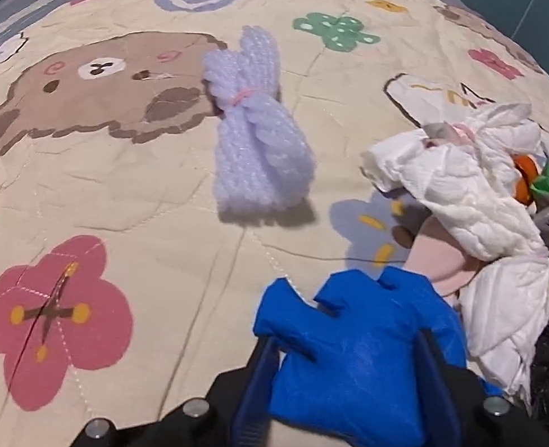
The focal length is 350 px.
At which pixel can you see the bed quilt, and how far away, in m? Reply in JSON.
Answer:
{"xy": [119, 188], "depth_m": 0.173}

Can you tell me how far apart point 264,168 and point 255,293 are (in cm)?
5.6

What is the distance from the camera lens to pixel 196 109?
22.3 cm

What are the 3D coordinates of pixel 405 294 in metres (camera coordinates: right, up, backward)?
(0.047, -0.026, -0.118)

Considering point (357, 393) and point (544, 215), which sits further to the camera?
point (544, 215)

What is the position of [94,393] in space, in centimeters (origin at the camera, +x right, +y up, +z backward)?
(-7.0, -5.9, -10.5)

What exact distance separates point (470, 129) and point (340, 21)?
0.24m

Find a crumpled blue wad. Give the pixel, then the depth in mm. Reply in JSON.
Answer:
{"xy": [361, 374], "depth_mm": 99}

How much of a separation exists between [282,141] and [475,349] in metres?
0.13

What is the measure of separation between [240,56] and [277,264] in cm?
14.7

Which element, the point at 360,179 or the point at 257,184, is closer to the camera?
the point at 257,184

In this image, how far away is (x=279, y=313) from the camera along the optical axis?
119mm

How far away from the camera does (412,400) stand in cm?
9.2

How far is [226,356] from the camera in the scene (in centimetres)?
12.2

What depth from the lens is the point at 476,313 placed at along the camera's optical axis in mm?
125

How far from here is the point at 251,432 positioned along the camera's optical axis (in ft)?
0.26

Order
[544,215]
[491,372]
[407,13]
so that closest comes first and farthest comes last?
[491,372], [544,215], [407,13]

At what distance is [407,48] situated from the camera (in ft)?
1.09

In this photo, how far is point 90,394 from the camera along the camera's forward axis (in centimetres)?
10.4
